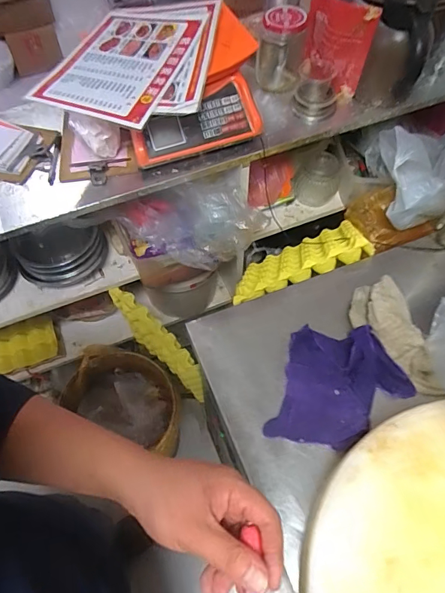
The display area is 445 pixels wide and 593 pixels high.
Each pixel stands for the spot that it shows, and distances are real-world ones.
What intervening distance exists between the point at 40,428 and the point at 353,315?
0.506 m

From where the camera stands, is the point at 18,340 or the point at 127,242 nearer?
the point at 127,242

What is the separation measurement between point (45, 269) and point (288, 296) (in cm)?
50.5

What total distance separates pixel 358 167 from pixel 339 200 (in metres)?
0.106

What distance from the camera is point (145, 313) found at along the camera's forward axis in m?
0.942

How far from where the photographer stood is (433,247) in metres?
0.808

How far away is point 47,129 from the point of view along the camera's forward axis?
2.654 ft

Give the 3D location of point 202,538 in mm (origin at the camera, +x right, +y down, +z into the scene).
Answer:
(-16, 185, 330)

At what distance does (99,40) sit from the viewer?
0.745m

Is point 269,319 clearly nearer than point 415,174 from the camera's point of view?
Yes

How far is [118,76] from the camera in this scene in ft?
2.243

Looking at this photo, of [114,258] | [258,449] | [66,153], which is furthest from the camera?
[114,258]

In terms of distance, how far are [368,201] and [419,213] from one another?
0.481 feet

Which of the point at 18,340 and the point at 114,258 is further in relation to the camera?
the point at 18,340

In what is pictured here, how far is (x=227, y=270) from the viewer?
1242mm

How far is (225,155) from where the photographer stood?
0.785 meters

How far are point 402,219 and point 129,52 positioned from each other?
0.622 metres

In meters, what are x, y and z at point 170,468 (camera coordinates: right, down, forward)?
(-0.043, 0.143, 0.356)

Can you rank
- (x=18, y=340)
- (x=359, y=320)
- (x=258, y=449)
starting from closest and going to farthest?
(x=258, y=449), (x=359, y=320), (x=18, y=340)

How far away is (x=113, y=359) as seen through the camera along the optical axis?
1156 mm

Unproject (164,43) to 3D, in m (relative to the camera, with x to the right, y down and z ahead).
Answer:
(-0.104, -0.452, 0.742)

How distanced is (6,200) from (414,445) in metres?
0.733

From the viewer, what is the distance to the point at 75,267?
2.883ft
